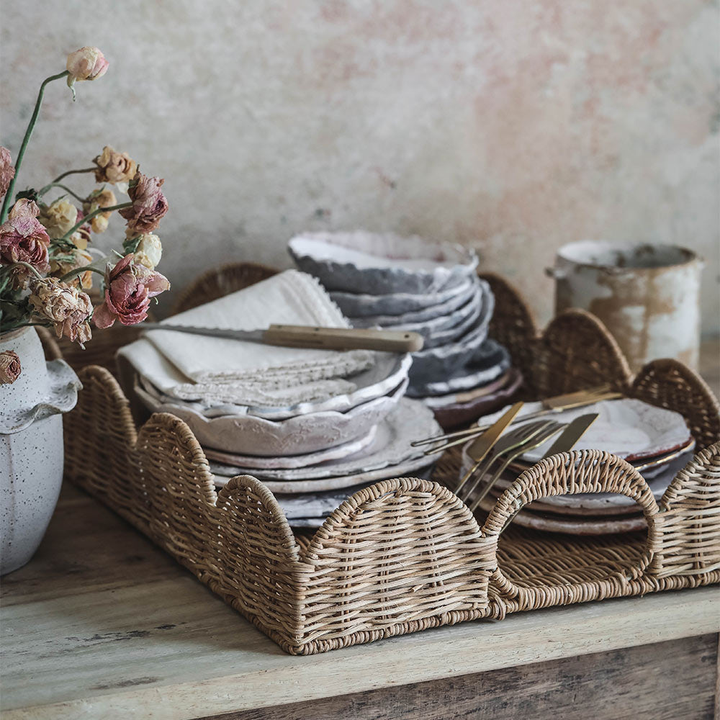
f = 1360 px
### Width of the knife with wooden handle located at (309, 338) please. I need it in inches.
0.7

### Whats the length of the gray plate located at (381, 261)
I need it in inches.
6.8

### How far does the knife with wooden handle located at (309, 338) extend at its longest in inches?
8.8

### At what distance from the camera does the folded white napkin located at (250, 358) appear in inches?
43.1

